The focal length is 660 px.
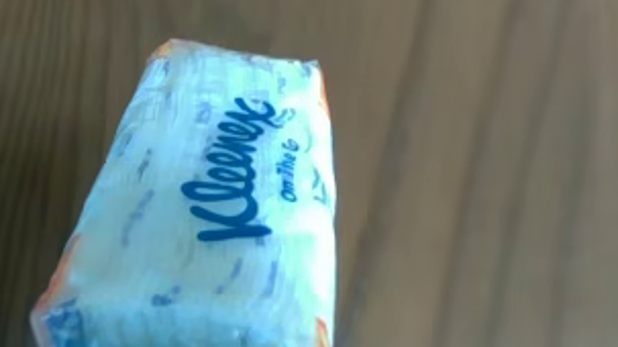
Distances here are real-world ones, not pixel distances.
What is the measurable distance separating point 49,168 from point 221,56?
134 millimetres

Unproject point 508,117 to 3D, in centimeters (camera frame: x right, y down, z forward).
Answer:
(5.7, -1.7, 21.0)

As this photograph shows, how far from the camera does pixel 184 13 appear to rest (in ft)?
0.726

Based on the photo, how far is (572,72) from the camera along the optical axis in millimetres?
216

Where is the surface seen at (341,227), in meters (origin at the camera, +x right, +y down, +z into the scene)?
(0.008, 0.015, 0.196)

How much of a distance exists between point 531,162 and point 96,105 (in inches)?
5.21

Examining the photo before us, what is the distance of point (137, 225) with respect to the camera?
6.4 centimetres

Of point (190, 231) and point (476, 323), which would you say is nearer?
point (190, 231)

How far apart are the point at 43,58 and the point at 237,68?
6.12 inches

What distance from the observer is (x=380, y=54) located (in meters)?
0.217

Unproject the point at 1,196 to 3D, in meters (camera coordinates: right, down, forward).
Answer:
(-0.097, 0.008, 0.196)

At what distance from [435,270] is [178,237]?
0.139 meters

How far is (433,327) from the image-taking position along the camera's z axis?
0.617 feet

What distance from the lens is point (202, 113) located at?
7.7 cm

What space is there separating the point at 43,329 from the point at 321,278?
0.026 m

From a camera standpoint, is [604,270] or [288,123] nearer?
[288,123]

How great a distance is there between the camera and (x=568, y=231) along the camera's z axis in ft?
0.650

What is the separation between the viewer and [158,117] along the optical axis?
2.98 inches

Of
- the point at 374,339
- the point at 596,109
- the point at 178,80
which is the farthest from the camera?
the point at 596,109

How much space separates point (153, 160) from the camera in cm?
7.1

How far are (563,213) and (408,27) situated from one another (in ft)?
0.234

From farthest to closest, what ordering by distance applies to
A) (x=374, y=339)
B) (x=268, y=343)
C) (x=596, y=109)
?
(x=596, y=109) > (x=374, y=339) > (x=268, y=343)

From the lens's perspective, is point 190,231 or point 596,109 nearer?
point 190,231
